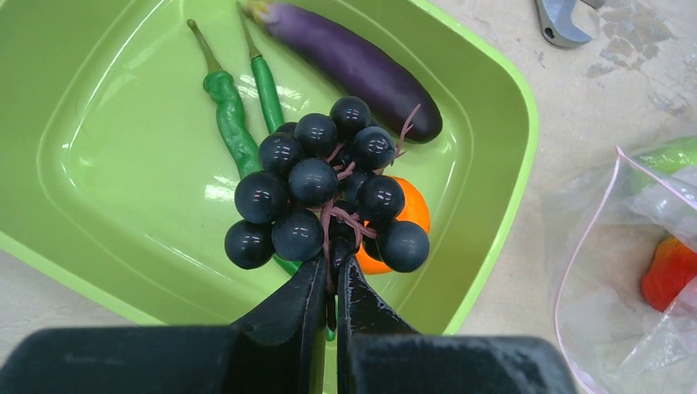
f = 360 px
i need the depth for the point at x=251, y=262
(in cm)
The depth is 13.3 centimeters.
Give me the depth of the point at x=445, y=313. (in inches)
Close to 9.7 inches.
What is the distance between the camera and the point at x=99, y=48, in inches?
The depth is 11.0 inches.
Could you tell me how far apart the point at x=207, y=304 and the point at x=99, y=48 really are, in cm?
Estimated: 22.1 centimeters.
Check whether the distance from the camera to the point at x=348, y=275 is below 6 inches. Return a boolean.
true
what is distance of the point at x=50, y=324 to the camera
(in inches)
Roughly 10.9 inches from the viewpoint.
